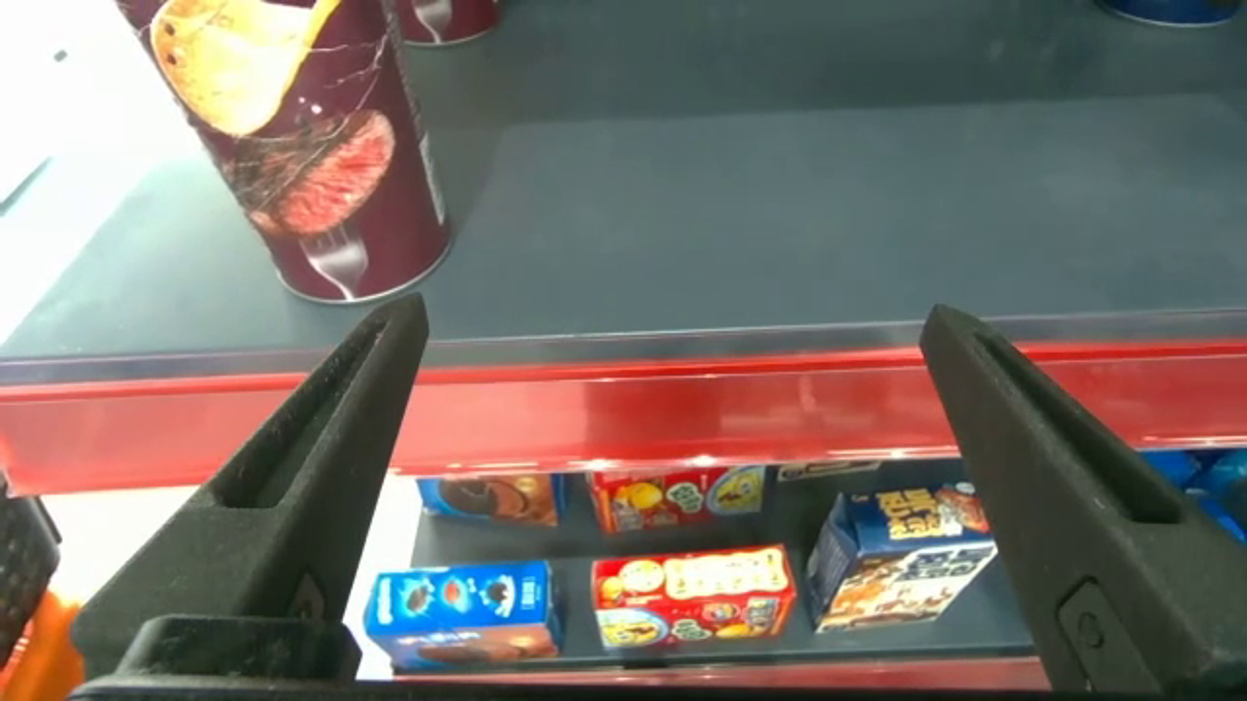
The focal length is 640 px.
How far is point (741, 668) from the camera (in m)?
0.530
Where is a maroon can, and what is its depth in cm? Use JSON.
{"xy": [279, 67], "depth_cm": 16.9}
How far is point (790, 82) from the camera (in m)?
0.312
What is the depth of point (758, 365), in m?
0.206
